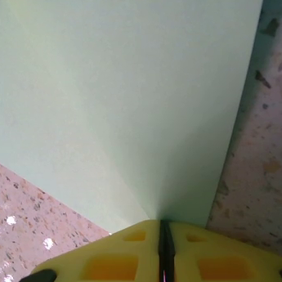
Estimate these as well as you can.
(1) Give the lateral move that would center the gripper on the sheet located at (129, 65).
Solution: 0.4 in to the left
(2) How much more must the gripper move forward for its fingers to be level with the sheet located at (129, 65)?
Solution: 0.3 in
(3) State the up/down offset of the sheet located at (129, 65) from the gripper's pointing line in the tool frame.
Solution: 1.9 in up
